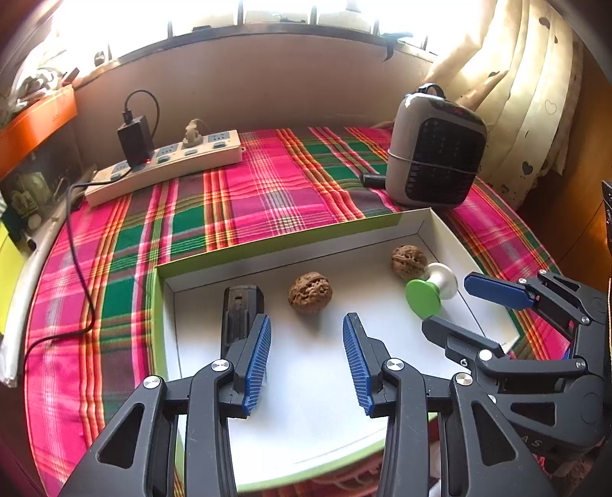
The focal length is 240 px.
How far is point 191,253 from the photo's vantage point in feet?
0.639

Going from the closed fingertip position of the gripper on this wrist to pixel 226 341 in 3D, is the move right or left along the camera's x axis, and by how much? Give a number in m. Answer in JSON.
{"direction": "left", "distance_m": 0.047}

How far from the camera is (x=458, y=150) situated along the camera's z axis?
0.627 feet

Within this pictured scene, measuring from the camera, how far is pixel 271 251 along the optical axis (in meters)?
0.172

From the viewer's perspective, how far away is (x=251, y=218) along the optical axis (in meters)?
0.225

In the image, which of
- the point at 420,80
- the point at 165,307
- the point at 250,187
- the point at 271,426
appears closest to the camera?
the point at 271,426

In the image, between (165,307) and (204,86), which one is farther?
(204,86)

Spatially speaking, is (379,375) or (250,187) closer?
(379,375)

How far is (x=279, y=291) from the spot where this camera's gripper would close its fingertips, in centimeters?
5.1

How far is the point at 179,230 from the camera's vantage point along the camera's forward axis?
21.3cm

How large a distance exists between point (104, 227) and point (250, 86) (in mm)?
360

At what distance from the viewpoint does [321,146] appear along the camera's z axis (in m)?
0.347

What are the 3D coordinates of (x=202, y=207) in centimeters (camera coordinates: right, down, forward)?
(-11.2, -5.8, 23.5)

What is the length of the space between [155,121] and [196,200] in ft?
0.960

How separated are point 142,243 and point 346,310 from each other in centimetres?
20.9

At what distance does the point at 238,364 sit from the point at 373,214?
20.9 cm

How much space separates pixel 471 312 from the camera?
0.172 meters

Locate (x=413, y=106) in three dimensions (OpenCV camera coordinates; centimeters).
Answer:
(10.3, -14.7, 17.4)

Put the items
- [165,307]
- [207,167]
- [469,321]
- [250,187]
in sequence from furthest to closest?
[207,167]
[250,187]
[469,321]
[165,307]

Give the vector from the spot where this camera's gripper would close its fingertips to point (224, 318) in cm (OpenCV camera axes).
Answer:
(-5.0, 0.2, 0.7)

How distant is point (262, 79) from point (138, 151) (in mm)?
272

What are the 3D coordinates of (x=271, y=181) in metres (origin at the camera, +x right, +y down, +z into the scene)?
(-0.041, -0.095, 0.272)

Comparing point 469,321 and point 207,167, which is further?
point 207,167

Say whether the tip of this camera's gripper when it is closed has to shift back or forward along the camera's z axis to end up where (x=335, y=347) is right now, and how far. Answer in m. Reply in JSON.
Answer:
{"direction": "forward", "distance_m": 0.022}

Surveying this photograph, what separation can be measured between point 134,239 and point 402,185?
0.967 ft

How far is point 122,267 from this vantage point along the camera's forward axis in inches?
7.10

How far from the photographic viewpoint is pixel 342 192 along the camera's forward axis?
263 millimetres
